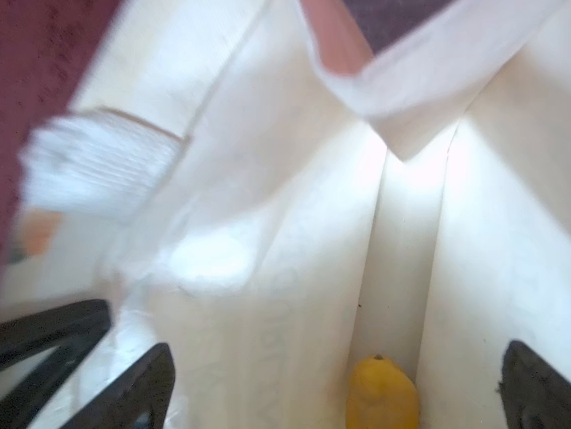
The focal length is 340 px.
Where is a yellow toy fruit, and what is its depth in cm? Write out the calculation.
Position in the image: (382, 422)
Edge pixels: (345, 415), (420, 419)
Apparent span = sqrt((420 - 345)^2 + (419 - 415)^2) = 75 px
True span ≈ 5.9 cm
Depth = focal length * true span / apparent span = 340 * 5.9 / 75 = 26.7 cm
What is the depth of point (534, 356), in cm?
8.3
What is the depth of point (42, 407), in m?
0.119
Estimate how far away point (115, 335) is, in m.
0.148
